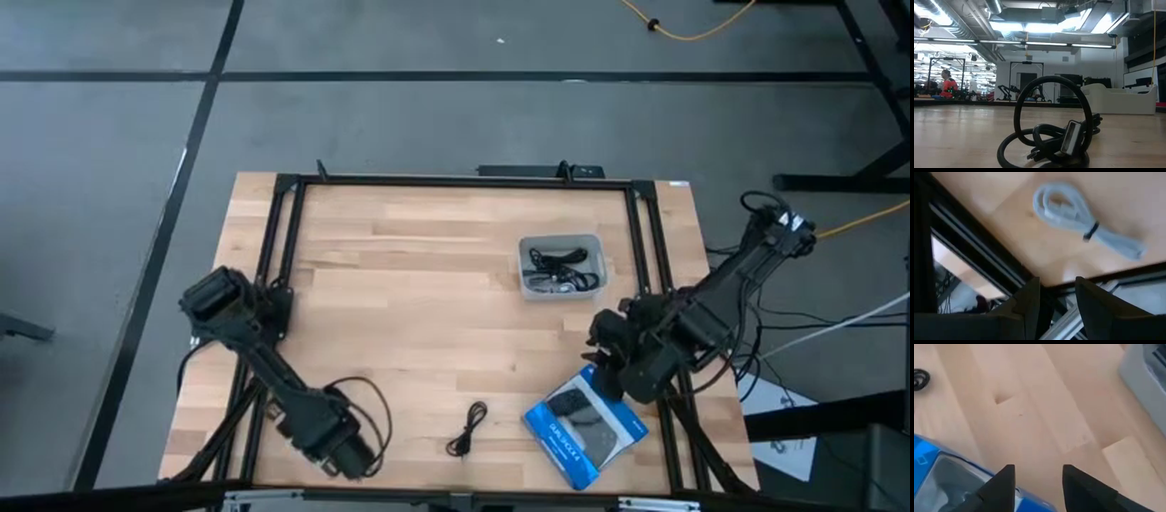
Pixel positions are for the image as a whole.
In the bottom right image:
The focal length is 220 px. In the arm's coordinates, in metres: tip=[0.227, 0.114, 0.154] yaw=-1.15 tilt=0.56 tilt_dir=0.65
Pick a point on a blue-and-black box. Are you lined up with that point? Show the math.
Blue-and-black box: pixel (920, 476)
Going straight down, the gripper lands at: (1047, 476)
Gap right in the image ≈ -0.128 m
Gap up in the image ≈ -0.002 m
Image right, in the arm's axes = (cos(yaw), sin(yaw)) = (cos(-1.15), sin(-1.15)) = (0.408, -0.913)
Image up, in the arm's axes = (-sin(yaw), cos(yaw)) = (0.913, 0.408)
Move = gap right × image right + gap up × image up = -0.128 × (0.408, -0.913) + (-0.002) × (0.913, 0.408) = (-0.054, 0.116) m
Goal = tip + move = (0.227, 0.114) + (-0.054, 0.116) = (0.173, 0.230) m
Length of the move = √((-0.054)² + 0.116²) = 0.128 m
Lined up (within 0.02 m)? 0.128 ≥ 0.02, so no
